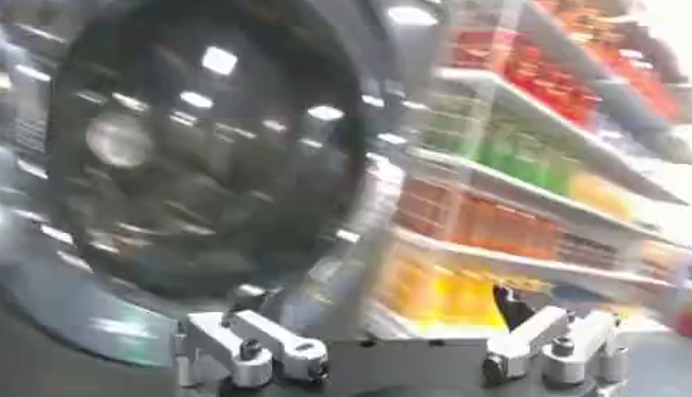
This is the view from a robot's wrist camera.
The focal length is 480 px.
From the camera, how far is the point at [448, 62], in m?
1.778 metres.
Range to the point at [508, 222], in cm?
200.5 centimetres.
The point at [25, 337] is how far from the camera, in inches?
21.3 inches.
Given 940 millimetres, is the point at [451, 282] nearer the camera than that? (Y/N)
N.
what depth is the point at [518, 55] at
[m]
1.790 metres.
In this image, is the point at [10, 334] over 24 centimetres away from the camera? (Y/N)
Y.
